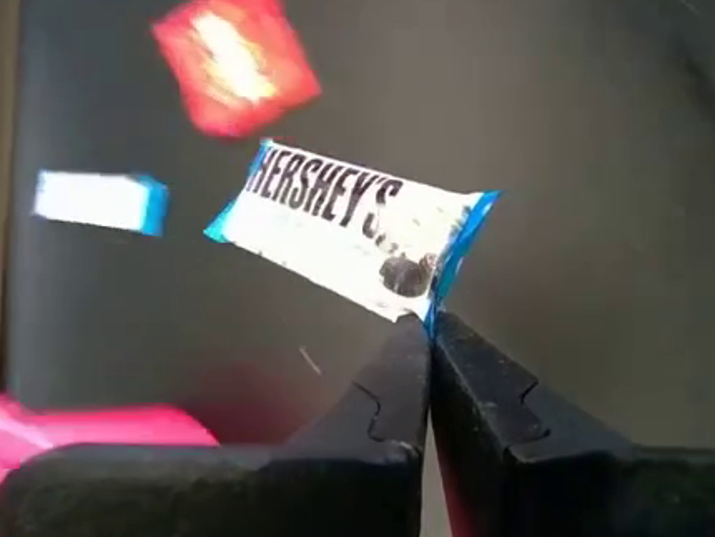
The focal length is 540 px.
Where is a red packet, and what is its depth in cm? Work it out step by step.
Pixel: (230, 49)
Endpoints: (178, 83), (293, 30)
Apparent size = √((293 - 178)² + (83 - 30)²) = 127 px
True size ≈ 8.5 cm
Depth = focal length × true size / apparent size = 540 × 8.5 / 127 = 36.1 cm
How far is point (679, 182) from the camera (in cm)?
26.7
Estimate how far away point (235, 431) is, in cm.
31.7
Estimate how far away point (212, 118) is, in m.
0.344
